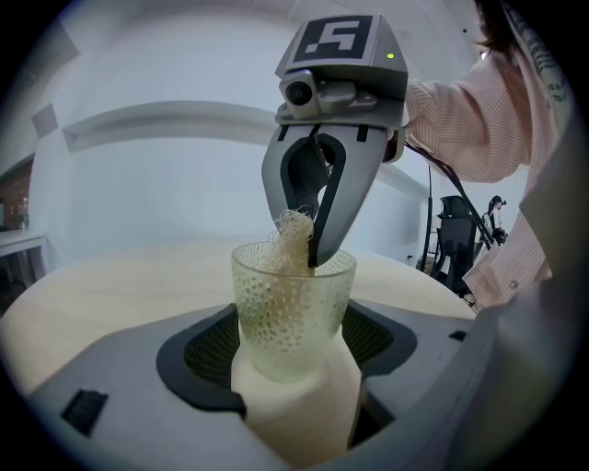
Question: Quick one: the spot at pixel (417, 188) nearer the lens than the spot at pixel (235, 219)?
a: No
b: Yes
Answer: a

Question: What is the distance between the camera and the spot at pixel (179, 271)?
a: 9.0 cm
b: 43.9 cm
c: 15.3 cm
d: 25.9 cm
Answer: d

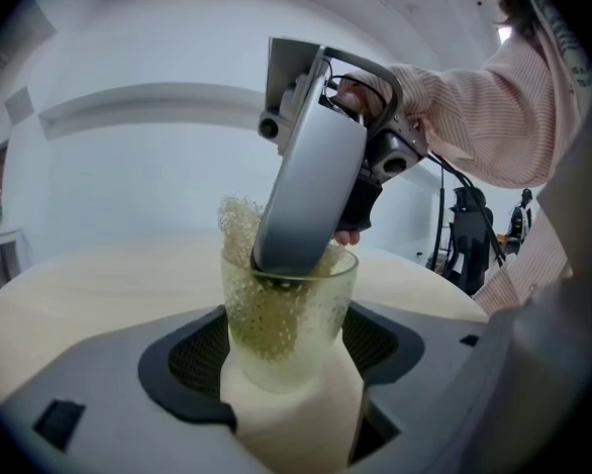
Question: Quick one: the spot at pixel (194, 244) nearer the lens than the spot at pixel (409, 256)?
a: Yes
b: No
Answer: a

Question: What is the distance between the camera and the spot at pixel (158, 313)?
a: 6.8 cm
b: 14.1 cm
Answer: b

